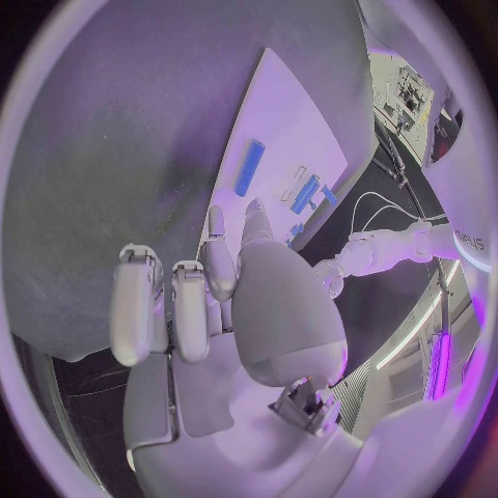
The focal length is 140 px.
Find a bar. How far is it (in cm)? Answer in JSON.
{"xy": [249, 167], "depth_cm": 12.7}
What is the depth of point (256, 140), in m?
0.124
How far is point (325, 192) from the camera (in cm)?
29.3
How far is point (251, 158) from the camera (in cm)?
12.2
